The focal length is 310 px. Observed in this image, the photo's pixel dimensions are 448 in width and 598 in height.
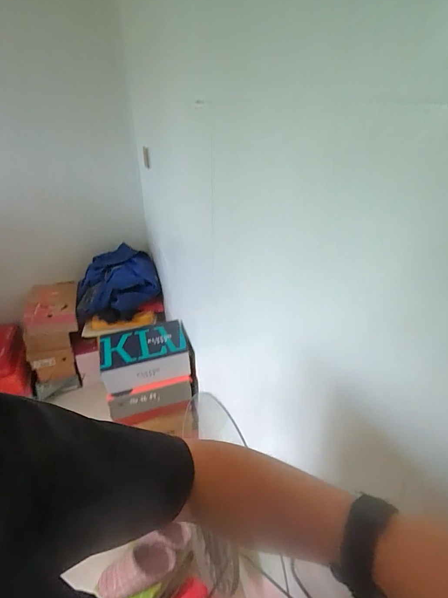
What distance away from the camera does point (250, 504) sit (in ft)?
0.892

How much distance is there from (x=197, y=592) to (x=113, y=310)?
4.254ft

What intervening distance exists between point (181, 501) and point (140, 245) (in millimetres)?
1880

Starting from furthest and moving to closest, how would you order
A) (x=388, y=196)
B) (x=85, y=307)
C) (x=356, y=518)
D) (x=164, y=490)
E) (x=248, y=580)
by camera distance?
(x=85, y=307) > (x=248, y=580) > (x=388, y=196) > (x=164, y=490) > (x=356, y=518)

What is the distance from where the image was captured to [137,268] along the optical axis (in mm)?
1839

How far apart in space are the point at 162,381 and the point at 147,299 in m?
0.668

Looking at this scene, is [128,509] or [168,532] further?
[168,532]

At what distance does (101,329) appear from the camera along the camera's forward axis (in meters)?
1.802

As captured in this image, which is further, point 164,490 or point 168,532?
point 168,532

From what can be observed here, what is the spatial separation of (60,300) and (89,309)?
260 mm

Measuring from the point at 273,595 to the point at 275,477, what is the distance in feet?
3.809

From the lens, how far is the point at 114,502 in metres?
0.272

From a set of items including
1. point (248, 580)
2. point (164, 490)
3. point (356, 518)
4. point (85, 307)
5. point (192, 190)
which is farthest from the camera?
point (85, 307)

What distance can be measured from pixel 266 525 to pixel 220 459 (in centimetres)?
6.7

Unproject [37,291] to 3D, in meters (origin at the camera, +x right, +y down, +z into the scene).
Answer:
(-1.207, -0.049, 1.997)

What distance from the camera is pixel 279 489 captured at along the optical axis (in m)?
0.268

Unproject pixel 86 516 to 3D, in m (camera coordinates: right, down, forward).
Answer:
(-0.121, 0.191, 0.273)

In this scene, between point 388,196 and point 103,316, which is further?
point 103,316

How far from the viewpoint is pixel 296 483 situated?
264 mm

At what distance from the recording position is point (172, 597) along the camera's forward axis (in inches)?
41.66

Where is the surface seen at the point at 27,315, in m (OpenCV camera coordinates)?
(-1.110, 0.093, 1.740)

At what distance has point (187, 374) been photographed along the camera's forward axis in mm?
1223

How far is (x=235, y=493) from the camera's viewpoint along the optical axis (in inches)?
11.11
